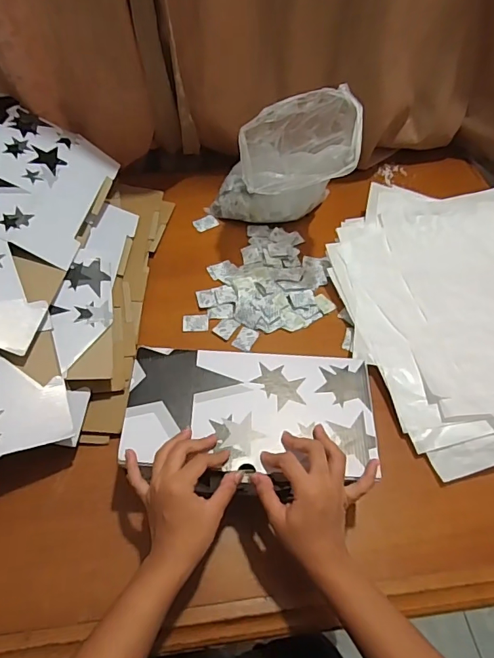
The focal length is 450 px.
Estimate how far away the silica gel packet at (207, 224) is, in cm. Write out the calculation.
Opposite edges: (195, 229), (217, 219)
Real size: about 4.4 cm
Size in the image = sqrt((217 - 195)^2 + (229 - 219)^2) = 24 px
Depth = focal length * real size / size in the image = 450 * 4.4 / 24 = 82.5 cm
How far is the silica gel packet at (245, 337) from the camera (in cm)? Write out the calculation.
Opposite edges: (252, 329), (238, 349)
Real size: about 3.7 cm
Size in the image = sqrt((252 - 238)^2 + (349 - 329)^2) = 24 px
Depth = focal length * real size / size in the image = 450 * 3.7 / 24 = 69.4 cm
